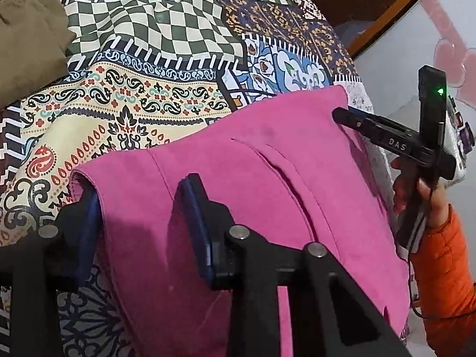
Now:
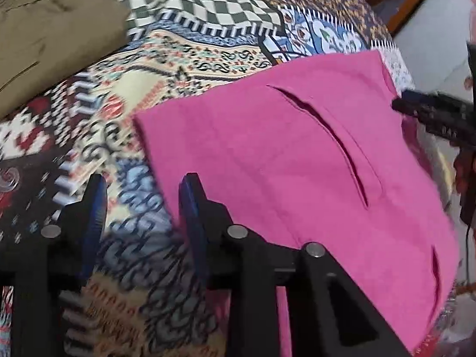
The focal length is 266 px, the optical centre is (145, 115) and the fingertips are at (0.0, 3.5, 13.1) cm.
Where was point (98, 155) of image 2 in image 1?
[23, 219]
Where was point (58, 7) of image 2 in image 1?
out of view
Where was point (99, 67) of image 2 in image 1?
[33, 102]
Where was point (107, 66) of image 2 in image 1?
[41, 102]
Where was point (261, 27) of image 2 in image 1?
[221, 60]
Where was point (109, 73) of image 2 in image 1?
[42, 111]
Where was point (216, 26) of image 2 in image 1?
[171, 55]
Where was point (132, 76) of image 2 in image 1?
[68, 121]
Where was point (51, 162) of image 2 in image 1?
out of view
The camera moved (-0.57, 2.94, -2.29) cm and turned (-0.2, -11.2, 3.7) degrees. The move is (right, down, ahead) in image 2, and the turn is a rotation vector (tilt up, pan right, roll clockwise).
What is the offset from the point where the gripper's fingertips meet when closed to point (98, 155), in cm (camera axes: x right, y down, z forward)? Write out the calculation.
In image 1: (23, 219)
Lens distortion: too large to triangulate
Depth: about 13.8 cm
Right of the camera = (x - centre x) * depth / focal length = (98 - 145) * 13.8 / 266 = -2.4 cm
Down from the camera = (y - centre y) * depth / focal length = (155 - 115) * 13.8 / 266 = 2.1 cm
From the fingertips = (right, down, depth) - fingertips = (-2.4, 2.1, 13.8) - (0.0, 3.5, 13.1) = (-2.4, -1.4, 0.7) cm
Is that point where the fingertips would close? maybe
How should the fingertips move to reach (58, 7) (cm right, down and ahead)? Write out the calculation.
In image 1: out of view, so can't triangulate
Depth: about 23.4 cm
Right of the camera: about -8.5 cm
Down from the camera: about -10.4 cm
From the fingertips = (right, down, depth) - fingertips = (-8.5, -10.4, 23.4) - (0.0, 3.5, 13.1) = (-8.5, -13.9, 10.3) cm
Is that point where the fingertips would close? no
